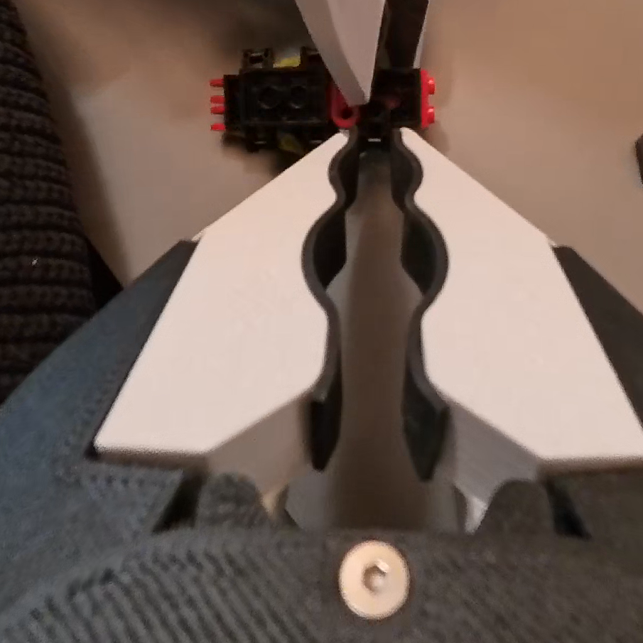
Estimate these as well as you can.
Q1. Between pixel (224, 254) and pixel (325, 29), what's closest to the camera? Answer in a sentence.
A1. From the camera's viewpoint, the closer of pixel (224, 254) and pixel (325, 29) is pixel (224, 254).

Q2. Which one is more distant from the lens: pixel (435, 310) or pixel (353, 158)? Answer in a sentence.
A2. In terms of distance to the camera, between pixel (435, 310) and pixel (353, 158) the larger belongs to pixel (353, 158).

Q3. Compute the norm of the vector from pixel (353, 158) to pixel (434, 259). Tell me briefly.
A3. Pixel (353, 158) and pixel (434, 259) sit about 0.035 m from each other.

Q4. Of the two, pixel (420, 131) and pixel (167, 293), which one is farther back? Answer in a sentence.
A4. When pixel (420, 131) and pixel (167, 293) are compared by camera distance, the farther is pixel (420, 131).

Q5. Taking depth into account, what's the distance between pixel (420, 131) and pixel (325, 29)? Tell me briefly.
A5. Going straight from pixel (420, 131) to pixel (325, 29) covers 0.051 m.

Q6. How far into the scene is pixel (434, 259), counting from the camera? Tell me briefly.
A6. The camera sees pixel (434, 259) at a depth of 0.096 m.

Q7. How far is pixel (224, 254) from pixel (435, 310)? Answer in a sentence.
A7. The vector from pixel (224, 254) to pixel (435, 310) has a length of 0.035 m.

